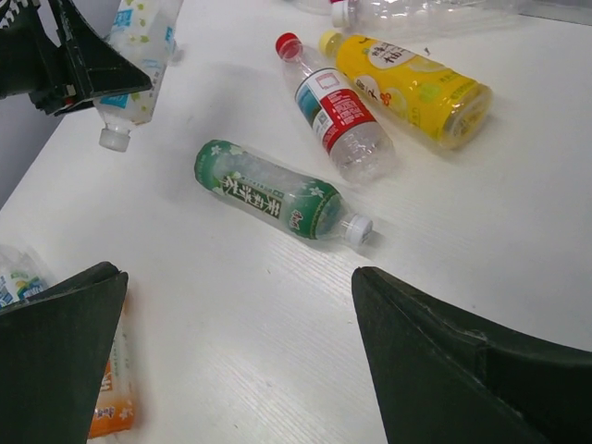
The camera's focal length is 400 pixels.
Q1. In the photo, compared with the red cap @ (289, 37), is the bottle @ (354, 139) down or up?
A1. down

Q2. From the red cap @ (289, 37), is the gripper toward the left or right edge of the image?
A2. left

Q3. Which sideways direction should the gripper take to line up with the bottle?
A3. right

Q4. Does 61 cm of forward motion overshoot the bottle, in terms of where the gripper's fingertips end up? True or false?
A4. true

Q5. Would advancing the gripper 84 cm along its pointing direction leave the fingertips short of the point level with the red cap @ (289, 37)? True or false?
A5. false

